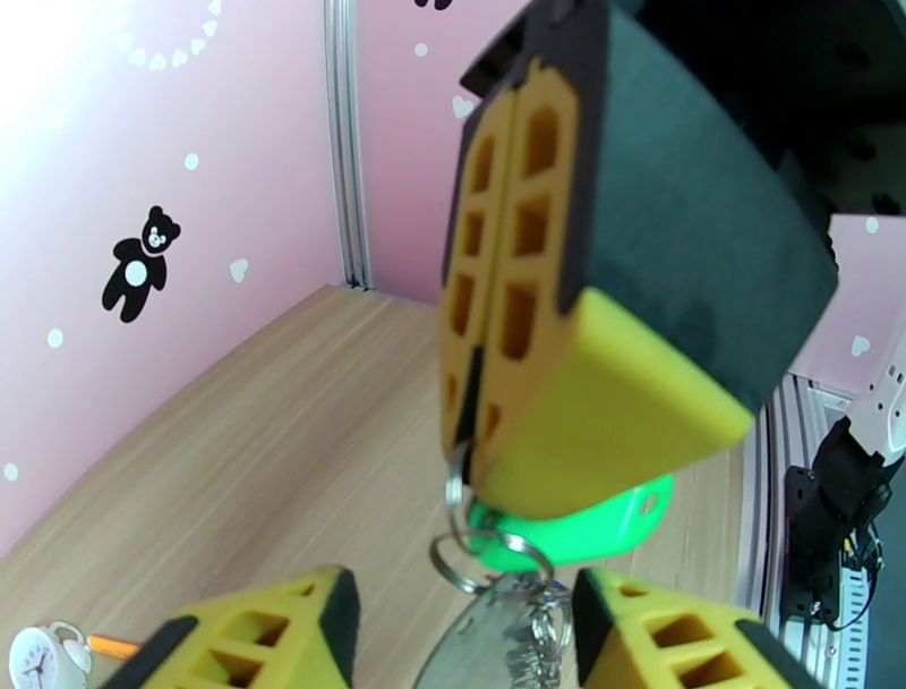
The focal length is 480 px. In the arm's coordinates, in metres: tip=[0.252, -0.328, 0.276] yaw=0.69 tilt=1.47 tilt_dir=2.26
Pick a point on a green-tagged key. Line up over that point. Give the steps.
Green-tagged key: pixel (600, 528)
Going straight down, the gripper lands at: (475, 588)
Offset right in the picture ≈ 0.023 m
Offset up in the picture ≈ -0.001 m
Picture right, in the arm's axes = (cos(yaw), sin(yaw)) = (cos(0.69), sin(0.69)) = (0.771, 0.637)
Picture up, in the arm's axes = (-sin(yaw), cos(yaw)) = (-0.637, 0.771)
Move = offset right × picture right + offset up × picture up = 0.023 × (0.771, 0.637) + (-0.001) × (-0.637, 0.771) = (0.018, 0.014) m
Target = tip + move = (0.252, -0.328) + (0.018, 0.014) = (0.270, -0.314) m
Distance to move = √(0.018² + 0.014²) = 0.023 m
Already lined up (within 0.02 m)? 0.023 ≥ 0.02, so no
